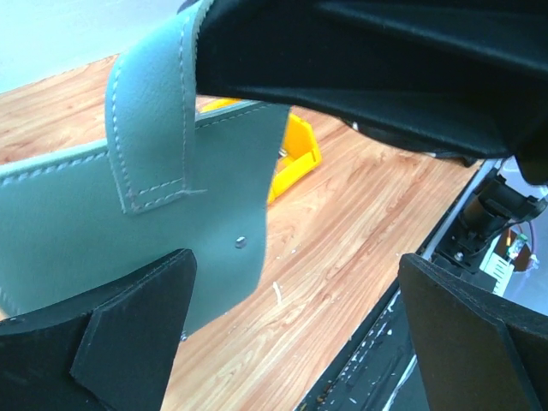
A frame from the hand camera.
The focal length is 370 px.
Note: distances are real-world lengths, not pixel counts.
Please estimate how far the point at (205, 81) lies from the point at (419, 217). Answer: Measured point to point, the point at (205, 81) and the point at (419, 217) are 60.3 cm apart.
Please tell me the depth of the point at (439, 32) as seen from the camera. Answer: The distance from the camera to the point at (439, 32) is 6.5 cm.
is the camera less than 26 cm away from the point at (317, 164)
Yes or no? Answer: No
